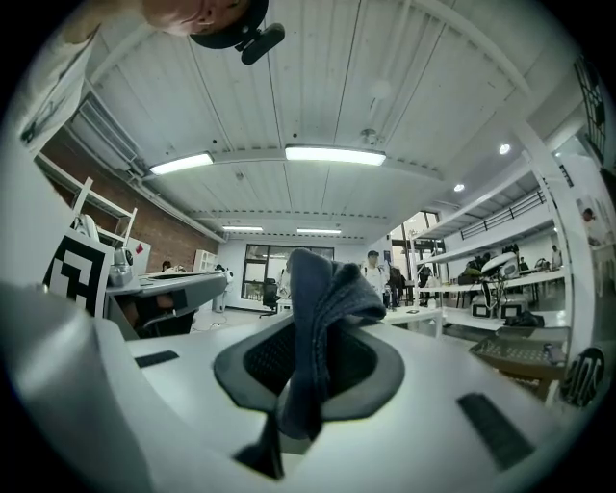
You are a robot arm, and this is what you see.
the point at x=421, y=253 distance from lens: 599 cm.
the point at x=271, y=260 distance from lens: 516 cm.
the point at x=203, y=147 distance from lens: 167 cm.
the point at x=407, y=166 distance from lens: 186 cm.
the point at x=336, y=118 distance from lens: 139 cm.
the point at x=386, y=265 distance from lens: 525 cm.
